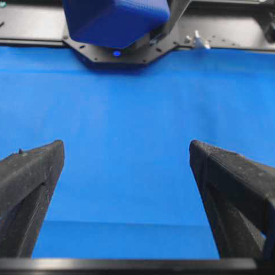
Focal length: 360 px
- Distance from camera: which is greater, the spot at pixel column 195, row 222 or the spot at pixel column 234, row 232? Tell me briefly.
- Farther: the spot at pixel column 195, row 222
- Distance from camera: which is greater, the spot at pixel column 259, row 25 or the spot at pixel column 31, row 117? Tell me briefly.
- Farther: the spot at pixel column 259, row 25
- Distance from camera: which is greater, the spot at pixel column 115, row 230 or the spot at pixel column 38, row 32? Tell me briefly.
- Farther: the spot at pixel column 38, row 32
- Checking: how far is the spot at pixel column 194, row 222 from my camera right now, in centimeters? Roughly is fine. Tell me briefly.
- Close to 43 cm.
- Based on this photo, what's the distance between the spot at pixel column 31, row 117 and the spot at pixel column 259, row 25, in centimeters? Roughly is fine. Tell me briefly.
- Roughly 47 cm in a straight line.
- Say how far the spot at pixel column 195, row 222 is from the spot at pixel column 234, row 232. Report lengths in centimeters. Roughly is fine. Answer in a sentence.
- I'd say 31 cm.
